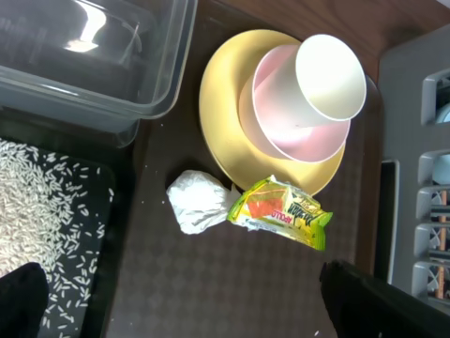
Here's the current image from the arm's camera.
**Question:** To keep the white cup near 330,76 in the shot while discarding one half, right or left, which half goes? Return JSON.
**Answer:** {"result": "left"}

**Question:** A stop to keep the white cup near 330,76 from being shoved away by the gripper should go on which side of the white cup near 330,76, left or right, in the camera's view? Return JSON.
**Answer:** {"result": "right"}

